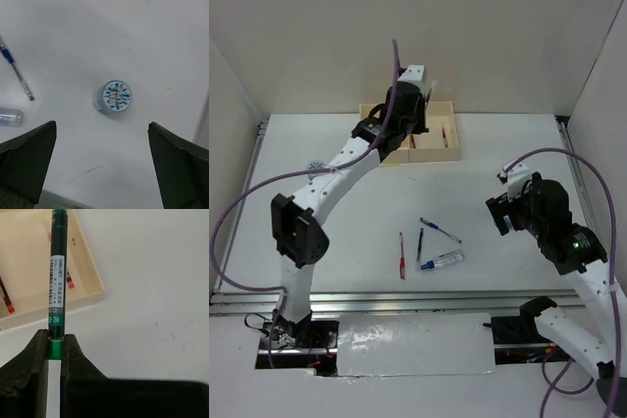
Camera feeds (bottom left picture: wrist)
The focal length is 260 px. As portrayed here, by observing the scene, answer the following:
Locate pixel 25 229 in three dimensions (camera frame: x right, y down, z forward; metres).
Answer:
(-0.147, -0.156, 0.463)

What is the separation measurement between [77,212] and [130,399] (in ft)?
1.721

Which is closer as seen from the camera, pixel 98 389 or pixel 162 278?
pixel 98 389

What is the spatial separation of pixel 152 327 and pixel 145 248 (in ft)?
0.535

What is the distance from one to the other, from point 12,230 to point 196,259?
376mm

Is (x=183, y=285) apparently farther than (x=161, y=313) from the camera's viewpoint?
Yes

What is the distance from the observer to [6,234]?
1.474 ft

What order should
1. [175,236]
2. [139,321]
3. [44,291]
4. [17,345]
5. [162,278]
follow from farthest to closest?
[175,236], [162,278], [139,321], [44,291], [17,345]

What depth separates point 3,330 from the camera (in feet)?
1.332

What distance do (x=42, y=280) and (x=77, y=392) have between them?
433 mm

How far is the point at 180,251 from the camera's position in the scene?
554mm

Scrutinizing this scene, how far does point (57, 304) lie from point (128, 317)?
13.74 inches

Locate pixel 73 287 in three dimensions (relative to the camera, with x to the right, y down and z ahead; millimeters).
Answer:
(-55, -47, 462)

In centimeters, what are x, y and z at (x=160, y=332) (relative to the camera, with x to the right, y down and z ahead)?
(10.0, 3.4, 49.0)

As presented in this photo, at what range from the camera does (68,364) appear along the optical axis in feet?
0.308

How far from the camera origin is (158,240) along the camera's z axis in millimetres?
547

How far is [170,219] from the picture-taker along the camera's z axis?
572mm

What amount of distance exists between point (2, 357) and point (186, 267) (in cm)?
39.6

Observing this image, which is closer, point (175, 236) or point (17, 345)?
point (17, 345)

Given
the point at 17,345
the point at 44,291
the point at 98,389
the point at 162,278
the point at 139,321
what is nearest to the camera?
the point at 98,389

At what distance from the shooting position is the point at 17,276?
435 millimetres

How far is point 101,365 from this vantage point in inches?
17.36

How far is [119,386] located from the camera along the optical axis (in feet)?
0.113
